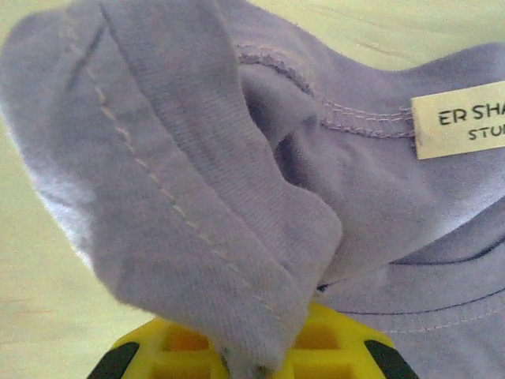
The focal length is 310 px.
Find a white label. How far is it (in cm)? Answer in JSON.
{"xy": [462, 118], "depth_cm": 13.1}
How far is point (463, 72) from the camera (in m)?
0.139
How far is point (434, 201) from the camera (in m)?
0.134
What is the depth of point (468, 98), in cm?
12.8
